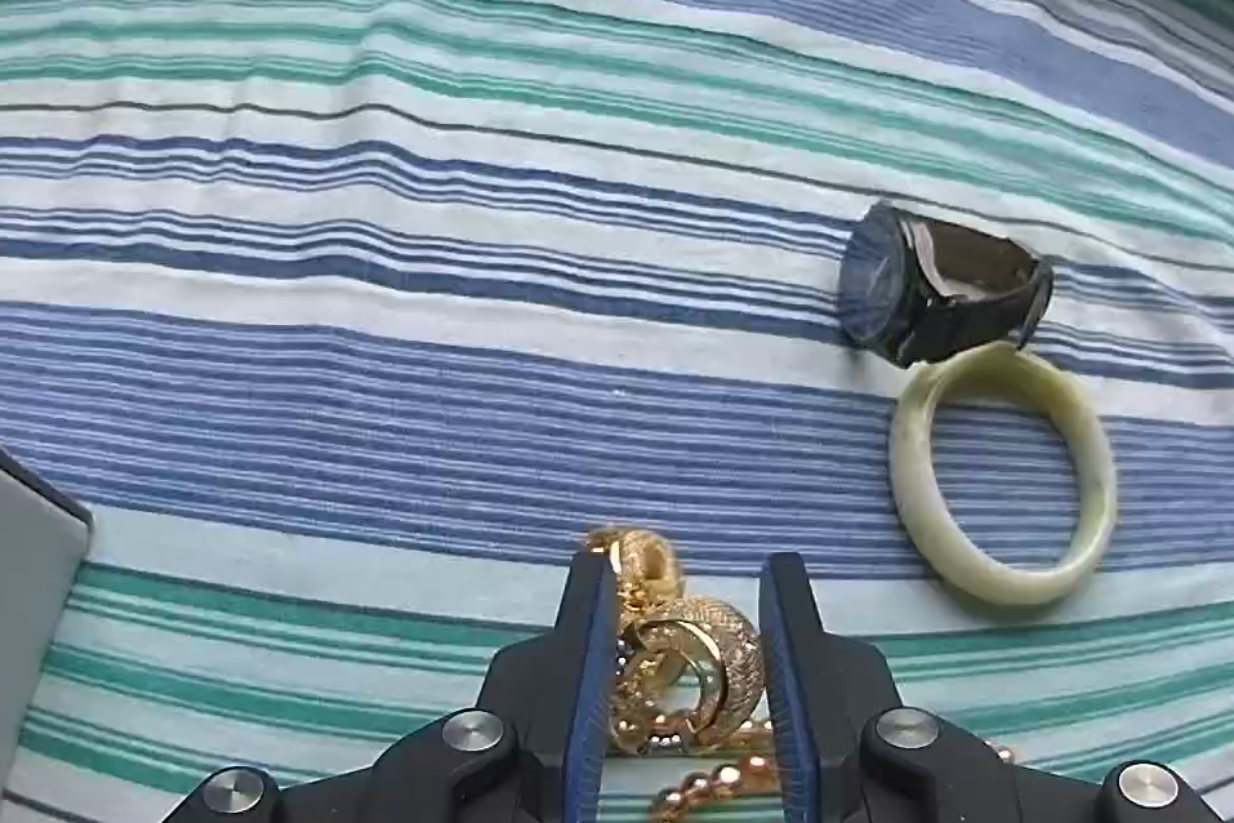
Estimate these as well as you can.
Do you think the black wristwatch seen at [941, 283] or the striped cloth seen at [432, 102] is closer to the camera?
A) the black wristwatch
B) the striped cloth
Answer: A) the black wristwatch
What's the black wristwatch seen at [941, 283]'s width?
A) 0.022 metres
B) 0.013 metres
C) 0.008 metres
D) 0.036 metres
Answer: D) 0.036 metres
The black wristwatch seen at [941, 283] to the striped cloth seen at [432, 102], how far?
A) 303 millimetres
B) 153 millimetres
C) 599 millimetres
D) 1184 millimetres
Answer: B) 153 millimetres
